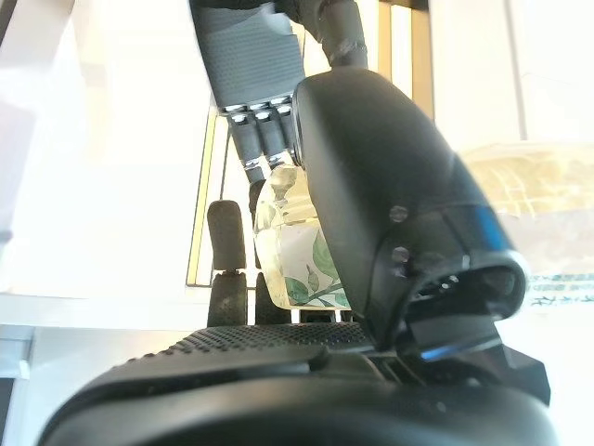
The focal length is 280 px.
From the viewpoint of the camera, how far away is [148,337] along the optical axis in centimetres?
23.8

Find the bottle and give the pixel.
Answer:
(303, 251)
